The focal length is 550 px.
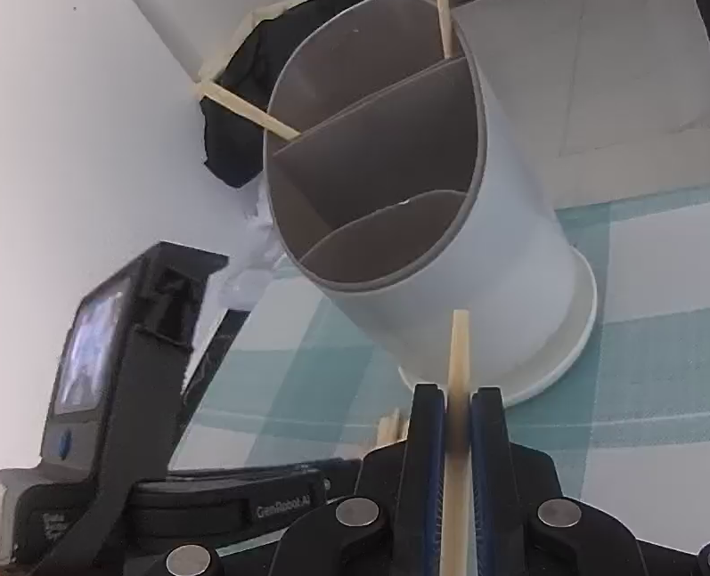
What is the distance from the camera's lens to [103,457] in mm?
139

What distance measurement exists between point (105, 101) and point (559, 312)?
3.771ft

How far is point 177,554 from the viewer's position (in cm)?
7.3

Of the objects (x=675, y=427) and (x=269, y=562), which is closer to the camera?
(x=269, y=562)

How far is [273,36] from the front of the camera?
1081 mm

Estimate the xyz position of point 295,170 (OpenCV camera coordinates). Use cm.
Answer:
(-2.9, -5.5, 25.7)

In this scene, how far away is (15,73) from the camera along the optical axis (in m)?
0.92

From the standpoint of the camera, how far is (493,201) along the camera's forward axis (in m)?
0.20

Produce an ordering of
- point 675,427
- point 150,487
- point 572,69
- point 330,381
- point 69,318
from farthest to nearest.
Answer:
point 572,69 → point 69,318 → point 330,381 → point 675,427 → point 150,487

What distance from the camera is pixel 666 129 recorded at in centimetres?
93.6

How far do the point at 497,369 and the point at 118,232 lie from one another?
41.28 inches

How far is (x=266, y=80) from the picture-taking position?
110.6 cm

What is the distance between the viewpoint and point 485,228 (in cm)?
19.6

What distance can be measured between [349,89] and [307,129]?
1.12 inches

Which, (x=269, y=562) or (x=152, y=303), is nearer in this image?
(x=269, y=562)

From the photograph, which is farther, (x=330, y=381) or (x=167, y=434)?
(x=330, y=381)

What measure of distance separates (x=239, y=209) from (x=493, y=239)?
120.9cm

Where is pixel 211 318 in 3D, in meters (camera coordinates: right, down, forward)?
(-0.337, 0.072, 1.255)

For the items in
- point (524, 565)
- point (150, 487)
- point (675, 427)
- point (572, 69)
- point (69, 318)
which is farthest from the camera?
point (572, 69)

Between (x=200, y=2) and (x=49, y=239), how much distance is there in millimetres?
766

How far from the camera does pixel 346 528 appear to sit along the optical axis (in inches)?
3.05

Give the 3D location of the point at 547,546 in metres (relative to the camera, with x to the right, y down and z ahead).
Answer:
(0.027, 0.039, 0.071)

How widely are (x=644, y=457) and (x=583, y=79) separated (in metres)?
1.29
